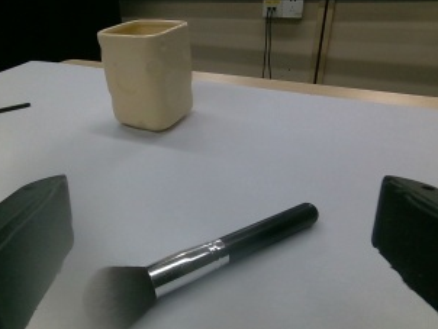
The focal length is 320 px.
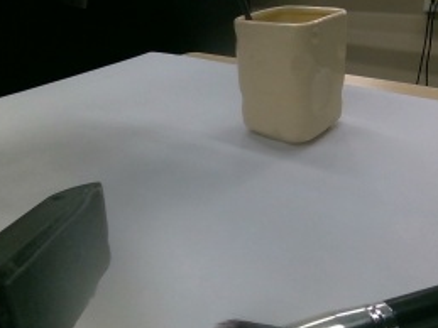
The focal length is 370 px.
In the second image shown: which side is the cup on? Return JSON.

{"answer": "right"}

